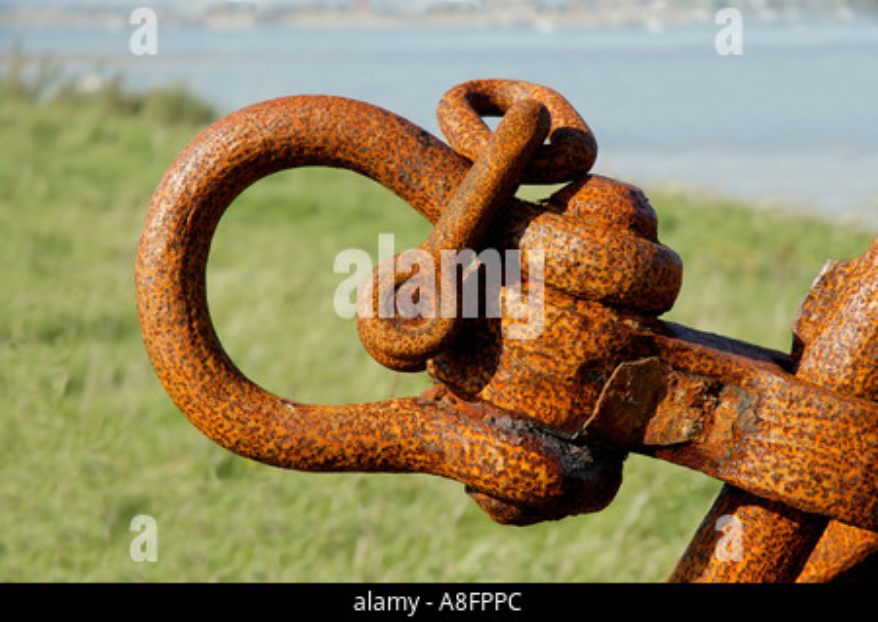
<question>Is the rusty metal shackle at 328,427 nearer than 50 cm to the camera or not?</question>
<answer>nope</answer>
